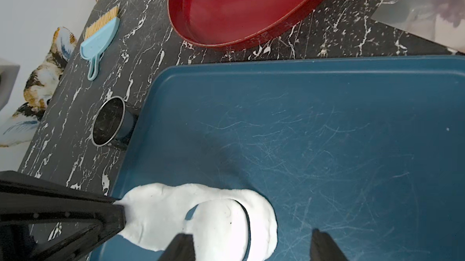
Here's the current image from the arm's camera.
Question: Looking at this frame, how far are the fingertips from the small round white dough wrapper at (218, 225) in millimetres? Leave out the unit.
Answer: 157

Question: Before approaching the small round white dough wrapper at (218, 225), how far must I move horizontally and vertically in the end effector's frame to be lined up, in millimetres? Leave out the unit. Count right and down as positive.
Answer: (-32, 116)

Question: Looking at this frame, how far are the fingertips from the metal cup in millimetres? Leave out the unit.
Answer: 347

